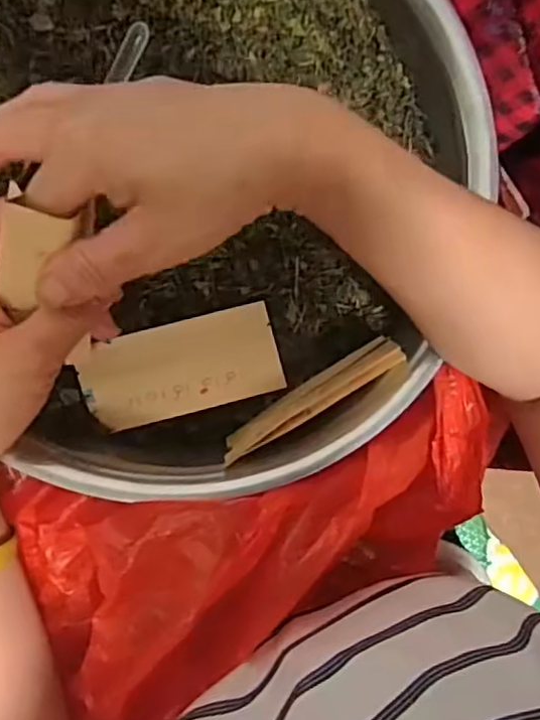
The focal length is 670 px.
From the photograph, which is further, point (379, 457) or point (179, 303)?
point (179, 303)

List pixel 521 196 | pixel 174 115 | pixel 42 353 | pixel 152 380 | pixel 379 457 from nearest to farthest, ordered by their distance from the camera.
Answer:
pixel 174 115 → pixel 42 353 → pixel 379 457 → pixel 152 380 → pixel 521 196

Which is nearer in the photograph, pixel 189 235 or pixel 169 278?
pixel 189 235

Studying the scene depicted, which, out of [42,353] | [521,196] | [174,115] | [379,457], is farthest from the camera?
[521,196]

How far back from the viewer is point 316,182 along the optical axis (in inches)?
10.23

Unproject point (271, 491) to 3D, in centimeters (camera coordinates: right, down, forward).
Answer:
(0.1, 6.9, 34.4)

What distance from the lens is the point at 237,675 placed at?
0.345m

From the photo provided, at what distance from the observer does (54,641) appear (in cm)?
38.4

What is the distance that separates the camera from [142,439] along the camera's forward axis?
0.391 metres

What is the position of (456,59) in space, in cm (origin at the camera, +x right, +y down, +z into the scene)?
(10.2, -16.3, 36.6)

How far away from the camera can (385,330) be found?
40.0 centimetres

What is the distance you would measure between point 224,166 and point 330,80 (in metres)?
0.165

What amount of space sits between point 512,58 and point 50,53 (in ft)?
0.886

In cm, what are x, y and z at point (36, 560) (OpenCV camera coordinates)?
(-12.7, 11.0, 36.9)

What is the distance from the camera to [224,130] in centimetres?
25.1

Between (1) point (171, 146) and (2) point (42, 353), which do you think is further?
(2) point (42, 353)

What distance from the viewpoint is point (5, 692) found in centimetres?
32.7

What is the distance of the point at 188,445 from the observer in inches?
15.44

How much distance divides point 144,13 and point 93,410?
22.3 cm

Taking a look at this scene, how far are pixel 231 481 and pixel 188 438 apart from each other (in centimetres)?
5.5

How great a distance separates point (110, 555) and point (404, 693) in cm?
15.4

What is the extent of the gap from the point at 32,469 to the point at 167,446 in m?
0.080

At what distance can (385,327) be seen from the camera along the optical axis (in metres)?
0.400
